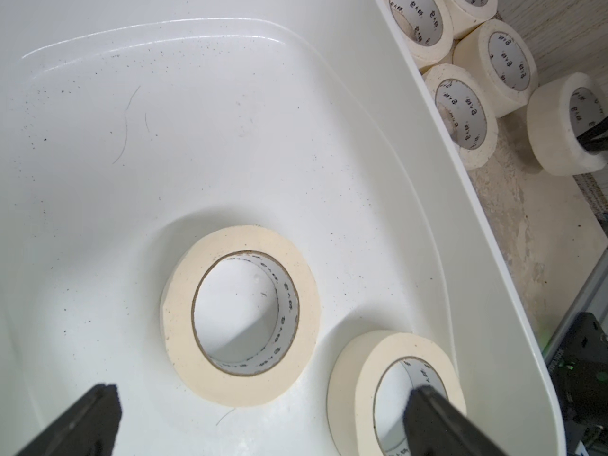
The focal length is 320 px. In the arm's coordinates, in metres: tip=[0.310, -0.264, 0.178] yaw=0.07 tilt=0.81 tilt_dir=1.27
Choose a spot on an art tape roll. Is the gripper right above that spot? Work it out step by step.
Art tape roll: at (250, 381)
Where the gripper would land: (202, 357)
Gap right in the image: about 0.032 m
Gap up in the image: about -0.015 m
Image right, in the arm's axes = (cos(yaw), sin(yaw)) = (cos(0.07), sin(0.07)) = (0.998, 0.070)
Image up, in the arm's axes = (-sin(yaw), cos(yaw)) = (-0.070, 0.998)
Move = gap right * image right + gap up * image up = 0.032 * (0.998, 0.070) + (-0.015) * (-0.070, 0.998) = (0.033, -0.013) m
New position = tip + move = (0.310, -0.264) + (0.033, -0.013) = (0.343, -0.277) m
Distance to move = sqrt(0.033^2 + (-0.013)^2) = 0.035 m
Lined up (within 0.02 m)? 0.035 >= 0.02, so no
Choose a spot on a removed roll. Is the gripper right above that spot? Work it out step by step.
Removed roll: at (465, 109)
Where the gripper would land: (202, 357)
Gap right in the image: about 0.305 m
Gap up in the image: about 0.248 m
Image right, in the arm's axes = (cos(yaw), sin(yaw)) = (cos(0.07), sin(0.07)) = (0.998, 0.070)
Image up, in the arm's axes = (-sin(yaw), cos(yaw)) = (-0.070, 0.998)
Move = gap right * image right + gap up * image up = 0.305 * (0.998, 0.070) + 0.248 * (-0.070, 0.998) = (0.287, 0.269) m
New position = tip + move = (0.310, -0.264) + (0.287, 0.269) = (0.597, 0.005) m
Distance to move = sqrt(0.287^2 + 0.269^2) = 0.393 m
Lined up (within 0.02 m)? 0.393 >= 0.02, so no
